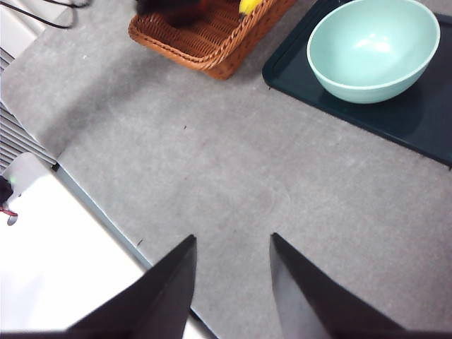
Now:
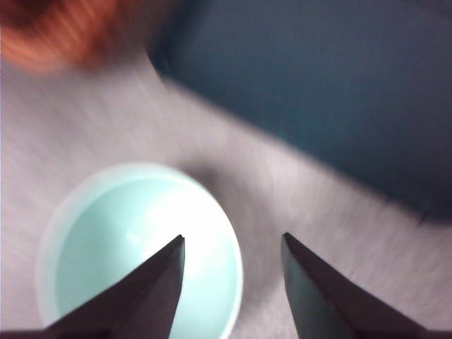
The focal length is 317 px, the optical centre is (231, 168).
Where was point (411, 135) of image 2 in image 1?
[442, 114]
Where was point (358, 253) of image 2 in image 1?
[397, 190]
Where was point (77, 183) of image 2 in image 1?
[207, 143]
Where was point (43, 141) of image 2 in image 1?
[190, 120]
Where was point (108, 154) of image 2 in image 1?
[228, 127]
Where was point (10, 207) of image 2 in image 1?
[164, 157]
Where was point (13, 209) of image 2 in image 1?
[167, 157]
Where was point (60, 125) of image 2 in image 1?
[201, 111]
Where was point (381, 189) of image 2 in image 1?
[417, 147]
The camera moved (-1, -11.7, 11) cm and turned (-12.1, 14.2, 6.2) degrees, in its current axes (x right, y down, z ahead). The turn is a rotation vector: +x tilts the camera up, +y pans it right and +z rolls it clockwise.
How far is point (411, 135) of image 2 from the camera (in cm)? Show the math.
Match in image 1: (442, 114)
Lens distortion: small
With the camera's turn undone = (442, 114) rotated by (12.1, -14.2, -6.2) degrees = (342, 35)
Parallax in y = 35 - 135 = -100 px
Pixels from centre = 35 - 168 = -133 px
Depth = (focal length × move down - pixels from centre × move ahead) / parallax = (317 × (-11.7) - (-133) × 11) / (-100) = (-3708.9 - (-1463)) / (-100) = -2245.9 / (-100) = 22.5 cm
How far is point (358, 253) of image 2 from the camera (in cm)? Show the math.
Match in image 1: (397, 190)
Lens distortion: small
With the camera's turn undone = (397, 190) rotated by (12.1, -14.2, -6.2) degrees = (306, 111)
Parallax in y = 111 - 253 = -142 px
Pixels from centre = 111 - 168 = -57 px
Depth = (focal length × move down - pixels from centre × move ahead) / parallax = (317 × (-11.7) - (-57) × 11) / (-142) = (-3708.9 - (-627)) / (-142) = -3081.9 / (-142) = 21.7 cm
